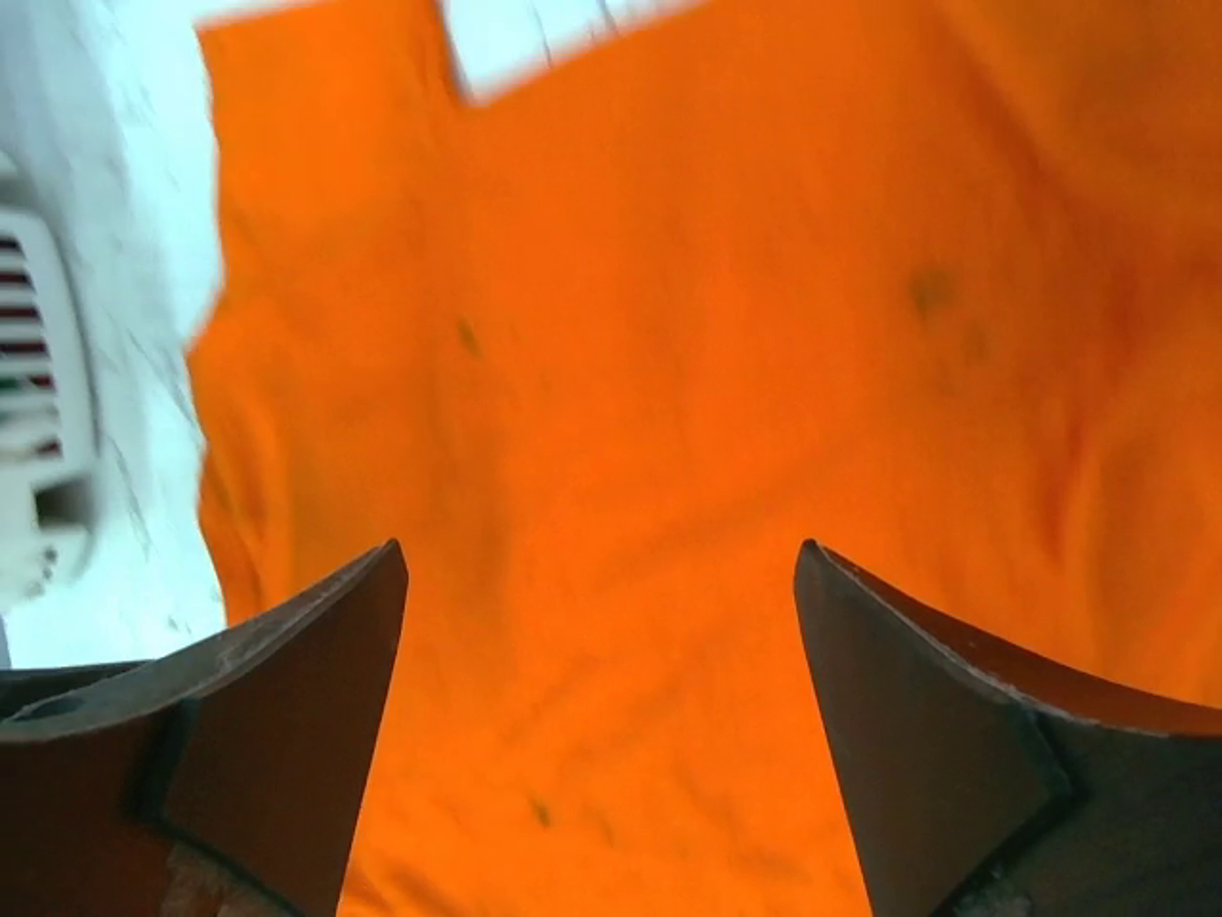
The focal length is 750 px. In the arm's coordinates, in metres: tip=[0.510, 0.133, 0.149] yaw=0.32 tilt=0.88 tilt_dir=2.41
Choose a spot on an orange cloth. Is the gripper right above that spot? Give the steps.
Orange cloth: at (854, 276)
Spot straight below the gripper: (795, 475)
Error right in the image ≈ 0.019 m
Error up in the image ≈ 0.067 m
Image right, in the arm's axes = (cos(yaw), sin(yaw)) = (cos(0.32), sin(0.32)) = (0.949, 0.315)
Image up, in the arm's axes = (-sin(yaw), cos(yaw)) = (-0.315, 0.949)
Move = error right × image right + error up × image up = 0.019 × (0.949, 0.315) + 0.067 × (-0.315, 0.949) = (-0.003, 0.070) m
Goal = tip + move = (0.510, 0.133) + (-0.003, 0.070) = (0.507, 0.203) m
Distance to move = √((-0.003)² + 0.070²) = 0.070 m
Lined up (within 0.02 m)? 0.070 ≥ 0.02, so no
